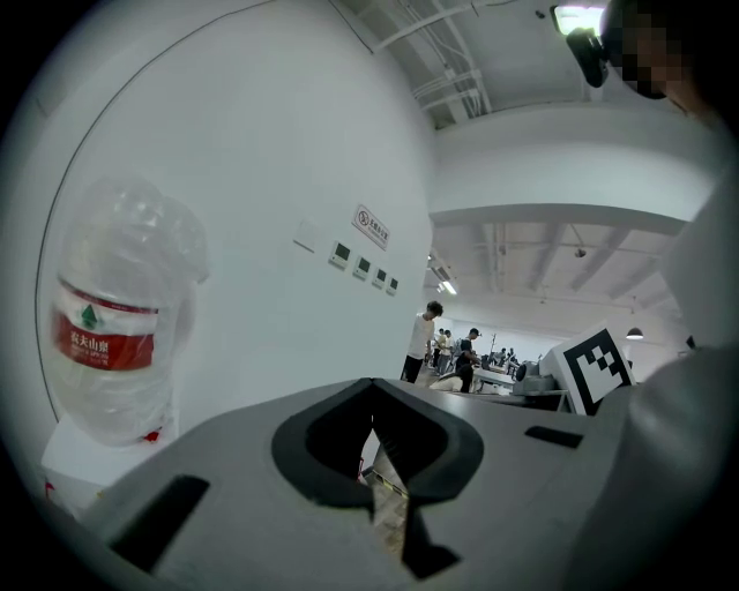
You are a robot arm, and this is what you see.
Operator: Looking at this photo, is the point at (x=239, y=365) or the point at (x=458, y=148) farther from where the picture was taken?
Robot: the point at (x=458, y=148)
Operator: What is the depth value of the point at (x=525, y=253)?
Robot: approx. 313.9 cm
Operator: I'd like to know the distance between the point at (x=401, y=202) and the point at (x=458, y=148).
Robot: approx. 123.5 cm
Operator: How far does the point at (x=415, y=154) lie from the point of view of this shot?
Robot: approx. 109.5 cm
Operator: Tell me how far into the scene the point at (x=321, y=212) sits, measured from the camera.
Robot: approx. 60.6 cm
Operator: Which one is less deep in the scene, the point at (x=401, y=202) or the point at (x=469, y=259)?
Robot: the point at (x=401, y=202)
